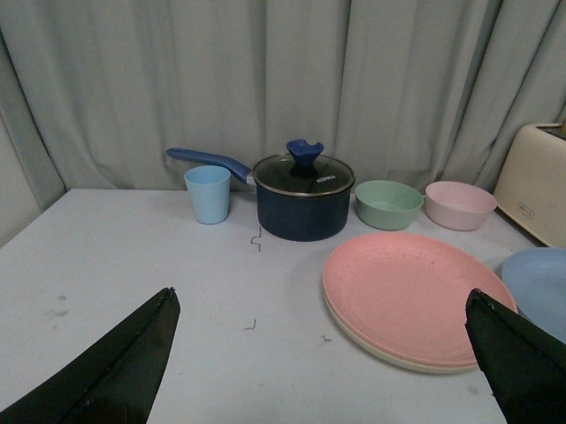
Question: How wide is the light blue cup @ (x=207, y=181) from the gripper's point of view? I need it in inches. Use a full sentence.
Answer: The width across the light blue cup @ (x=207, y=181) works out to 2.5 inches.

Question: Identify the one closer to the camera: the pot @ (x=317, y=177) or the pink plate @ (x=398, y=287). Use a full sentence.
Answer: Out of the pot @ (x=317, y=177) and the pink plate @ (x=398, y=287), closest to the camera is the pink plate.

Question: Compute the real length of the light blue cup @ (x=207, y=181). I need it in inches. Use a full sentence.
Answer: Measured along its longest side, the light blue cup @ (x=207, y=181) is about 4.0 inches.

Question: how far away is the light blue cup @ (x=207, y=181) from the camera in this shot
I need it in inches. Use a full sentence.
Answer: The camera is separated from the light blue cup @ (x=207, y=181) by 24.4 inches.

